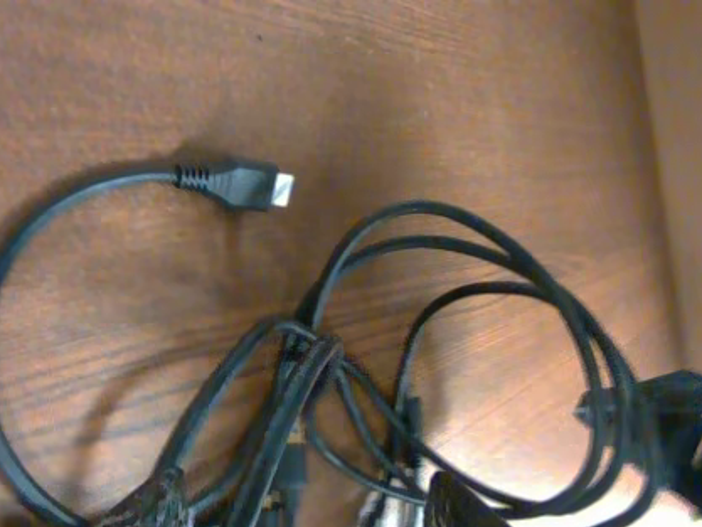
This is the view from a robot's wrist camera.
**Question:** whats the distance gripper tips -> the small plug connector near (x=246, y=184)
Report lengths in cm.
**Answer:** 16.2 centimetres

